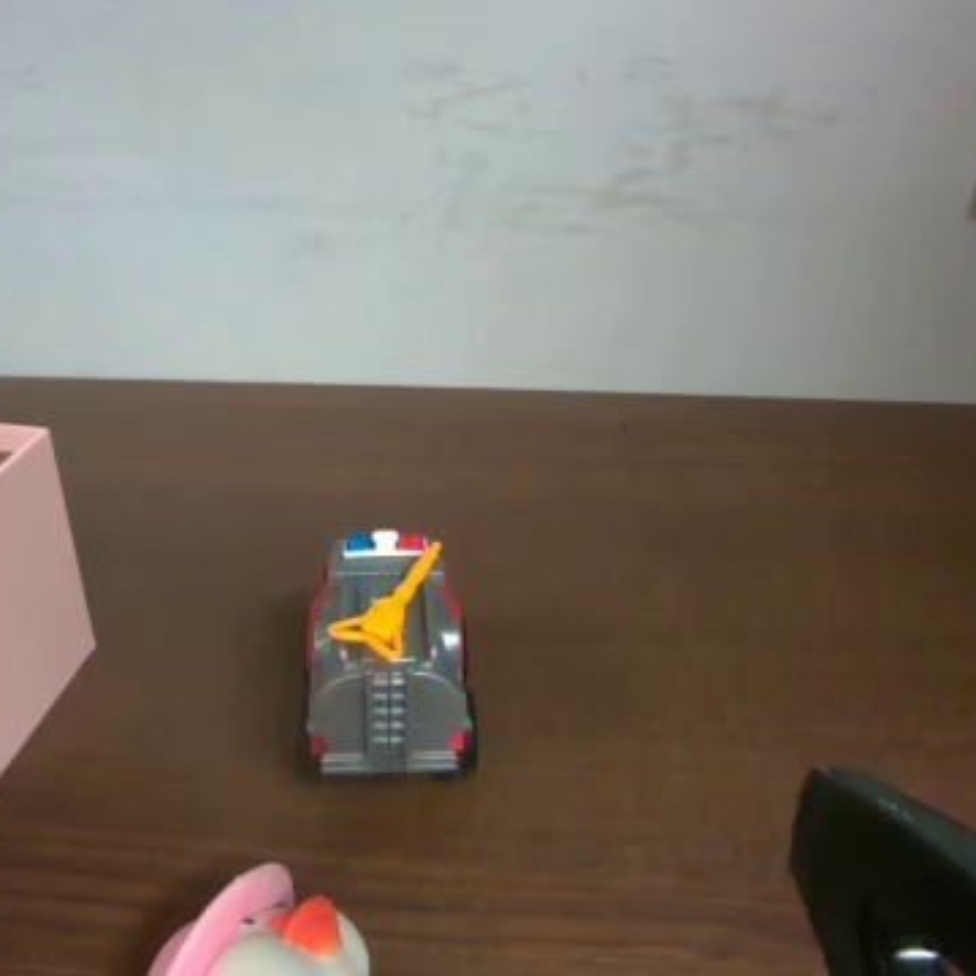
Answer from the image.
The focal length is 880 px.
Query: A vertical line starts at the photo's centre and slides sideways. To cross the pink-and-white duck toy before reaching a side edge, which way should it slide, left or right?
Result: left
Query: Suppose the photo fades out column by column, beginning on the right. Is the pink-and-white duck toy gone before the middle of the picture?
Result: no
